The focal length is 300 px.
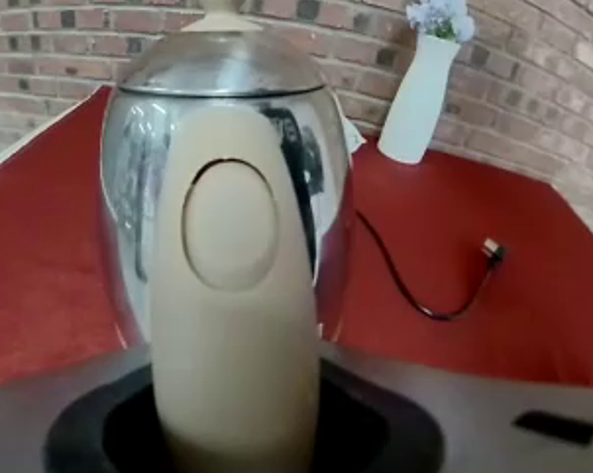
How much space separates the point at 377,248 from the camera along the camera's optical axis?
0.376 meters

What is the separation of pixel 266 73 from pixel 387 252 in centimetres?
31.3

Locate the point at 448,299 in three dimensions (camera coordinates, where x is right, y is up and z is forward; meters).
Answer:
(0.176, -0.075, 0.342)

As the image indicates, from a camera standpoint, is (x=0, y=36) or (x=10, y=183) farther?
(x=0, y=36)

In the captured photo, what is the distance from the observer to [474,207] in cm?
52.0

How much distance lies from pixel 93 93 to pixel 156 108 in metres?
0.638

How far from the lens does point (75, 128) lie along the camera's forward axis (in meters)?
0.401

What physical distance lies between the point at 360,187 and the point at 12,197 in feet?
1.635

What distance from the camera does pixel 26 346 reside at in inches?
6.87

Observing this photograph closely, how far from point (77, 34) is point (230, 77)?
71.1cm

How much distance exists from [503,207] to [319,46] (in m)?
0.483

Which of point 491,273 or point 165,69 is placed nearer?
point 165,69

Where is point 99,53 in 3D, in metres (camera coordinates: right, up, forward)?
(-0.437, 0.410, 0.492)

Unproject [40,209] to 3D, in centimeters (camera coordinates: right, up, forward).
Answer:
(-29.8, 2.2, 26.7)

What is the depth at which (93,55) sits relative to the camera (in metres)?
0.494

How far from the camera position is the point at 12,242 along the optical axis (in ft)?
0.746

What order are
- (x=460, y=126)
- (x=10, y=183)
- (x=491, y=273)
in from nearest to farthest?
(x=10, y=183), (x=491, y=273), (x=460, y=126)

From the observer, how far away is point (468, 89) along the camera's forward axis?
23.11 inches

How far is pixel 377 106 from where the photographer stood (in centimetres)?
61.4

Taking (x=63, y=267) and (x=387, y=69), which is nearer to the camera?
(x=63, y=267)

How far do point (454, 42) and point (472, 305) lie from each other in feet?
1.347

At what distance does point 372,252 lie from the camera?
36.7cm

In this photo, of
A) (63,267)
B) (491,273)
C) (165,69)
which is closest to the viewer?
(165,69)
